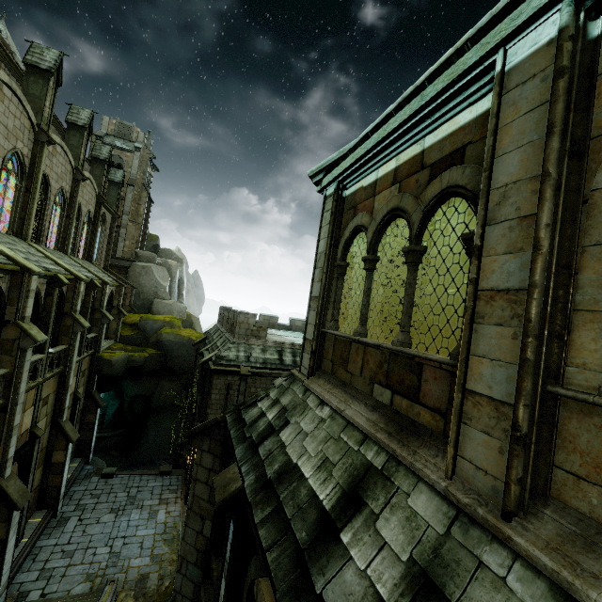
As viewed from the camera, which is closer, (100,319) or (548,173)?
(548,173)

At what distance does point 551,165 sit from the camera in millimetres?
2193

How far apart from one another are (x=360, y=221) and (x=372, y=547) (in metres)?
4.28

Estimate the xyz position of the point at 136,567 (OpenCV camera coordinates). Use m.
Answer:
(-8.36, 13.59, 15.34)

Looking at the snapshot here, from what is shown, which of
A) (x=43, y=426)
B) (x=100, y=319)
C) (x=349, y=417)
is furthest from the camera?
(x=100, y=319)

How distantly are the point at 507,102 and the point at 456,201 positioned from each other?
97cm

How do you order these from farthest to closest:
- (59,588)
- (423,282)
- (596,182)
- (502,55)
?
(59,588) > (423,282) > (502,55) > (596,182)

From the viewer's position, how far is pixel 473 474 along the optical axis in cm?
242

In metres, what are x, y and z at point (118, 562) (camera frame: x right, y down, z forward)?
(-9.42, 13.44, 15.50)

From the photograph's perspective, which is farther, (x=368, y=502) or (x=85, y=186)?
(x=85, y=186)

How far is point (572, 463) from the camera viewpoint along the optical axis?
1970 mm

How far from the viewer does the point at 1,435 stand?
39.2 ft

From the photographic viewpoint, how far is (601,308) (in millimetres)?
1937

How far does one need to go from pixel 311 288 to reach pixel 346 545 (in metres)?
4.28

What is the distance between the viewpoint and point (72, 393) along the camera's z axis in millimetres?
20500

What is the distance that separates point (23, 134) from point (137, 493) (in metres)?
23.1

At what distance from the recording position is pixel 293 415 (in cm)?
509

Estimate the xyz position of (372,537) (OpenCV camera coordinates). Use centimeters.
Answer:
(64, 210, 267)

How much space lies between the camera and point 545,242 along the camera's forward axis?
7.11 feet

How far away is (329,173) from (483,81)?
3.30m

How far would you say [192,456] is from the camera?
67.3ft

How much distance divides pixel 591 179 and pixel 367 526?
131 inches
